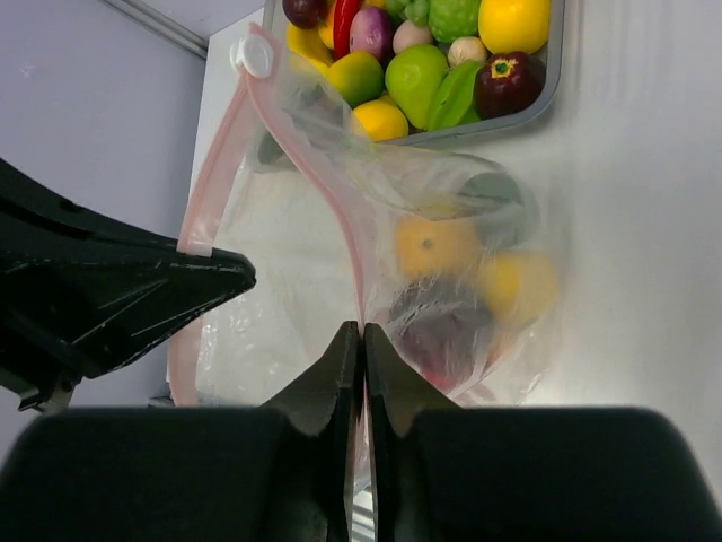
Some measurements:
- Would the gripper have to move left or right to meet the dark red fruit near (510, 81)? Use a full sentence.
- From the hand's current position, the dark red fruit near (510, 81) is to the right.
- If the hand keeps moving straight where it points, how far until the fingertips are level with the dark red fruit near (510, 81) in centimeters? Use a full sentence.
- Counting only the direction the gripper points, the dark red fruit near (510, 81) is ahead of the jaw tips by 31.7 centimetres.
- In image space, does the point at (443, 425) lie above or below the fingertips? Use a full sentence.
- The point at (443, 425) appears below the fingertips in the shot.
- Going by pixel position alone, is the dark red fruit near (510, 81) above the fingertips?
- Yes.
